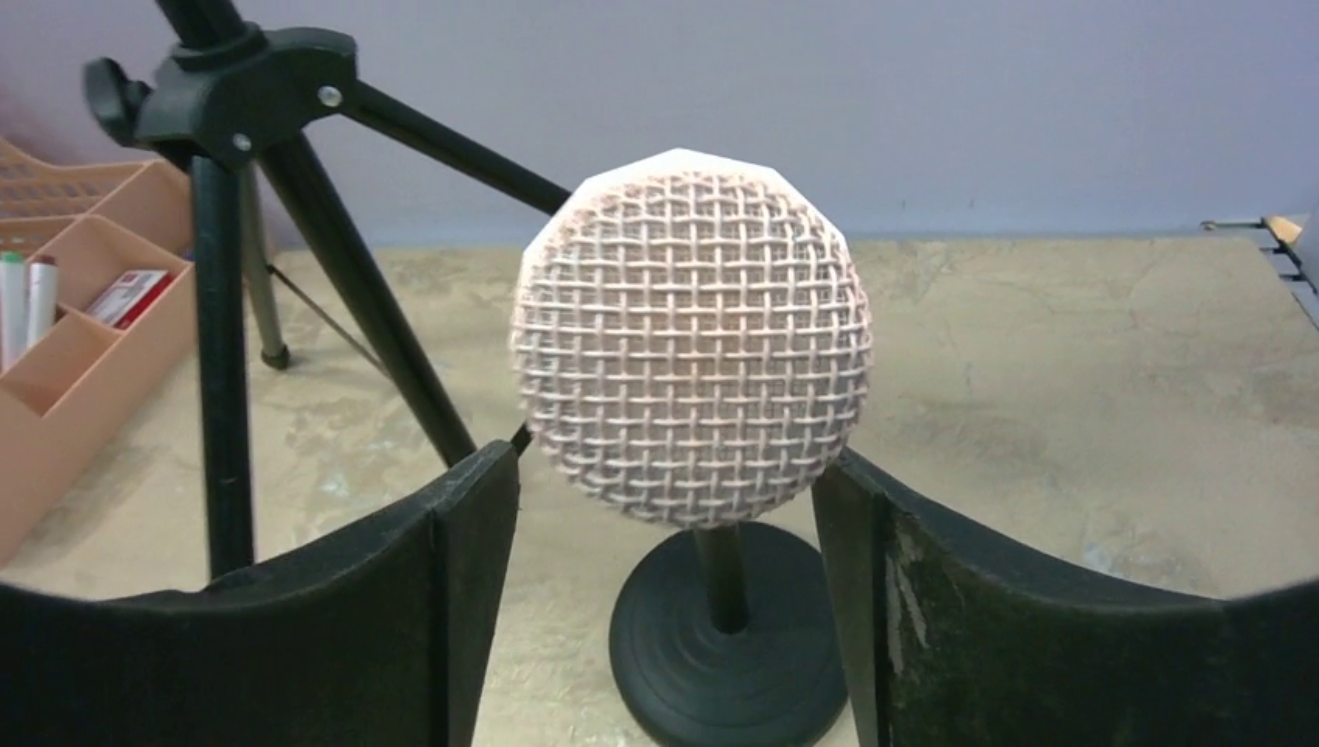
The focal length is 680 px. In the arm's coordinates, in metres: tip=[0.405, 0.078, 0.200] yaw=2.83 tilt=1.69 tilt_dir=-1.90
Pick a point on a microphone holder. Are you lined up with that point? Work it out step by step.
Microphone holder: at (725, 662)
Spot straight below the gripper: (736, 729)
Offset right in the picture ≈ -0.002 m
Offset up in the picture ≈ 0.027 m
Picture right, in the arm's axes = (cos(yaw), sin(yaw)) = (cos(2.83), sin(2.83)) = (-0.952, 0.307)
Picture up, in the arm's axes = (-sin(yaw), cos(yaw)) = (-0.307, -0.952)
Move = offset right · picture right + offset up · picture up = -0.002 · (-0.952, 0.307) + 0.027 · (-0.307, -0.952) = (-0.006, -0.026) m
Target = tip + move = (0.405, 0.078) + (-0.006, -0.026) = (0.399, 0.052) m
Distance to move = √((-0.006)² + (-0.026)²) = 0.027 m
Lined up (within 0.02 m)? 0.027 ≥ 0.02, so no
